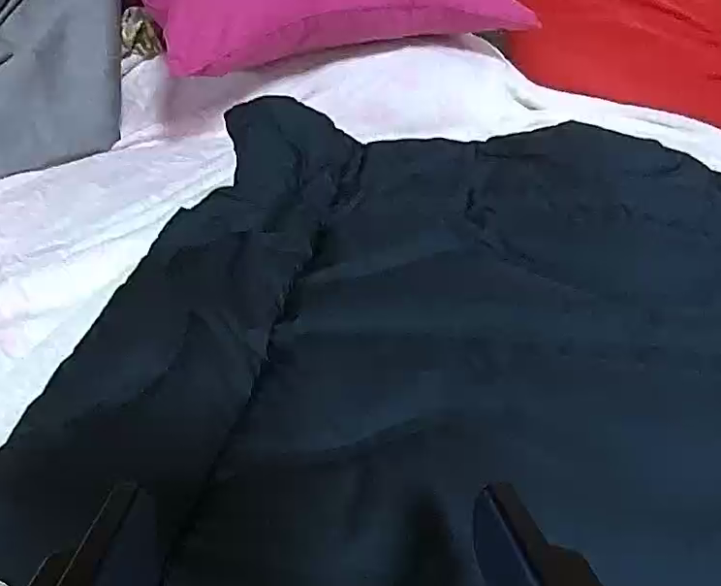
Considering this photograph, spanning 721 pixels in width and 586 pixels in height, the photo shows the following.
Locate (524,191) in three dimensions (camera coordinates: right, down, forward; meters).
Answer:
(0.079, -0.049, 0.277)

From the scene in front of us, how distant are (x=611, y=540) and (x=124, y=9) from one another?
695mm

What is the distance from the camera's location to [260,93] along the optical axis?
58.3 cm

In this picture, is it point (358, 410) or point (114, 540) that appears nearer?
point (114, 540)

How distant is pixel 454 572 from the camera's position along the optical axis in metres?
0.141

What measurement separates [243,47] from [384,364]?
0.388 meters

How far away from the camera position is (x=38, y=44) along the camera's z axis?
1.741 ft

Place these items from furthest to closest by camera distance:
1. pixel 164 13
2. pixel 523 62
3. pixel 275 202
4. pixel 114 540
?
pixel 523 62 → pixel 164 13 → pixel 275 202 → pixel 114 540

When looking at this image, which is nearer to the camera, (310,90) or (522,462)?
(522,462)

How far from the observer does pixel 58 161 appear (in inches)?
19.97

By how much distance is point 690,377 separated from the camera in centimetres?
19.0

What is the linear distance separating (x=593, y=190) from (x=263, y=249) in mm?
159

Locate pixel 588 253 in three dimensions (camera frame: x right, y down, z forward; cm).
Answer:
(9.8, -1.8, 24.1)

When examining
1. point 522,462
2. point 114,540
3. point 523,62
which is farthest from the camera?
point 523,62

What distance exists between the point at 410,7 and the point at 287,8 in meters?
0.126

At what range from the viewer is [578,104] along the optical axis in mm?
666

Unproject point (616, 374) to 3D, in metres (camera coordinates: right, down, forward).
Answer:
(0.089, 0.027, 0.191)

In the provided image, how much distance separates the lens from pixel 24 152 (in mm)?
489

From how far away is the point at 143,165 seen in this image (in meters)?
0.494

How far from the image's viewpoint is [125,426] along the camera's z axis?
0.165 metres

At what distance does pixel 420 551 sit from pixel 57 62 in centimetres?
59.4

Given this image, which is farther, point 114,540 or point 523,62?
point 523,62

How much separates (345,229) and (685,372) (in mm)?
157
